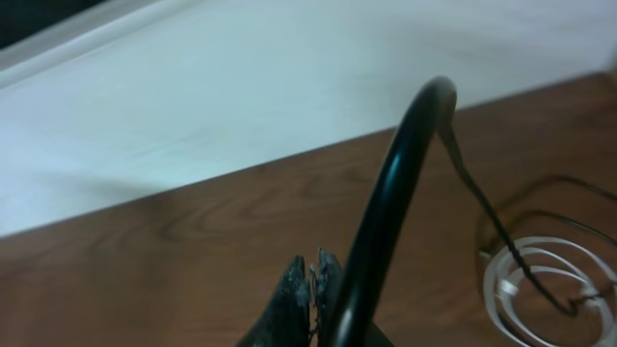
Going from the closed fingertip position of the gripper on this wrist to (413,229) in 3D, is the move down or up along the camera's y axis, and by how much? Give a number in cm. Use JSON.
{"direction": "down", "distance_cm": 6.0}

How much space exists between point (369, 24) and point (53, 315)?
2.810 ft

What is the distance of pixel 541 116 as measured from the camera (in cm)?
53.3

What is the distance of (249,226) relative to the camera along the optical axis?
2.036 ft

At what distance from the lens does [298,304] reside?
0.066 metres

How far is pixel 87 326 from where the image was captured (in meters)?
0.634

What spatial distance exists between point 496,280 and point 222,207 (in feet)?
1.663

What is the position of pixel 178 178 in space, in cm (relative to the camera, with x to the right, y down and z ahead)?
(-28.2, 1.5, 69.4)

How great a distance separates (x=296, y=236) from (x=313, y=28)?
35.1cm

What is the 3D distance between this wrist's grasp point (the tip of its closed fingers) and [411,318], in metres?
0.434

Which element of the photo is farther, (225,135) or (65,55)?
(225,135)

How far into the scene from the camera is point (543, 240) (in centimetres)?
44.8

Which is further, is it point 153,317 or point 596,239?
point 153,317

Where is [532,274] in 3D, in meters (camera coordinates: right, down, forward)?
(0.317, 0.143, 0.433)

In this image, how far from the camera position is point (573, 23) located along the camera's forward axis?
1.489 ft

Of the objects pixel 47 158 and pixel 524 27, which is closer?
pixel 524 27

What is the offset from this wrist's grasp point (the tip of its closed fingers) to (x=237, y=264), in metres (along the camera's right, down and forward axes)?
(-0.128, 0.140, 0.495)

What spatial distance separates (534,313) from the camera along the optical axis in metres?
0.413

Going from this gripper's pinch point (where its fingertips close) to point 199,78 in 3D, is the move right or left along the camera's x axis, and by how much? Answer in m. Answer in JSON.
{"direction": "left", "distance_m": 0.160}

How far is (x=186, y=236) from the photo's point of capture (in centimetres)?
65.9

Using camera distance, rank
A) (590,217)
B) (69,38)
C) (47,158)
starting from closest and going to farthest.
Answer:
(69,38), (590,217), (47,158)

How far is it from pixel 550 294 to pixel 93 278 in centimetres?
84.8

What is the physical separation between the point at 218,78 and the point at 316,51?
0.153 meters

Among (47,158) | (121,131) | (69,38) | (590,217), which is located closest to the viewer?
(69,38)

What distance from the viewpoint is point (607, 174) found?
1.508 ft

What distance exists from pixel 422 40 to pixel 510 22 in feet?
0.404

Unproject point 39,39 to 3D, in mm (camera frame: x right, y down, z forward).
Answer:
(-362, -181, 421)
